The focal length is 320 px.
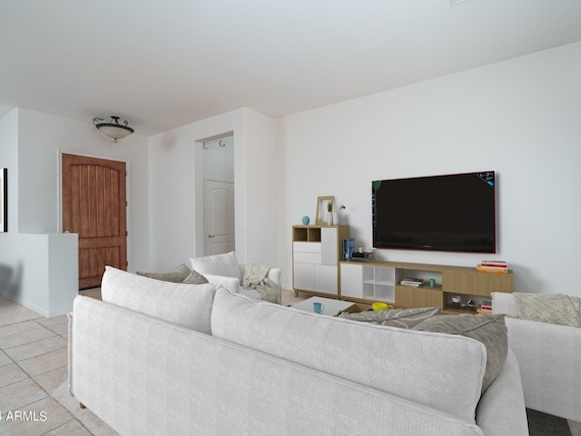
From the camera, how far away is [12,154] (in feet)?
14.8

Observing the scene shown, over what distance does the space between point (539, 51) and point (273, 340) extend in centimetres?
379

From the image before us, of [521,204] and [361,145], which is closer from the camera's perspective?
[521,204]

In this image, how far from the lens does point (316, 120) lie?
15.1 feet

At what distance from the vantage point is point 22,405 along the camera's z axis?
1.94 meters

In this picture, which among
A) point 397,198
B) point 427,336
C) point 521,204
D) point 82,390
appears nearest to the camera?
point 427,336

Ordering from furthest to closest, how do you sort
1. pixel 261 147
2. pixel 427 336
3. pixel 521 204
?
pixel 261 147, pixel 521 204, pixel 427 336

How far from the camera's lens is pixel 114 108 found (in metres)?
4.49

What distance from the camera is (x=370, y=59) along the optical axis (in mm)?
3174

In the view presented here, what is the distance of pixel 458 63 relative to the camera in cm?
328

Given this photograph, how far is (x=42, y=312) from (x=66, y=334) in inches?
37.7

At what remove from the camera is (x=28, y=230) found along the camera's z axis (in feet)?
14.8

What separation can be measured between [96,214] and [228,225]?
210 centimetres

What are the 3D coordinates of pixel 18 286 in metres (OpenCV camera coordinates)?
(-3.59, 0.91, 4.34)

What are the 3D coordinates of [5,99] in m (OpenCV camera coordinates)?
(-3.56, -1.48, 4.10)

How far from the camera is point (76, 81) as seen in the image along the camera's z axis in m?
3.60

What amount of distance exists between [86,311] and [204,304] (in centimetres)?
83

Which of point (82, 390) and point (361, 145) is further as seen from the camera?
point (361, 145)

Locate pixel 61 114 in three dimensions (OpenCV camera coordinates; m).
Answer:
(-3.30, -1.49, 4.72)

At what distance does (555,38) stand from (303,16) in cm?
231

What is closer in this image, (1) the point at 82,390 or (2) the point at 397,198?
(1) the point at 82,390

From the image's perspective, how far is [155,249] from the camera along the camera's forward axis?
5.84 metres

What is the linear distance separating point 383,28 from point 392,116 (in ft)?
4.69
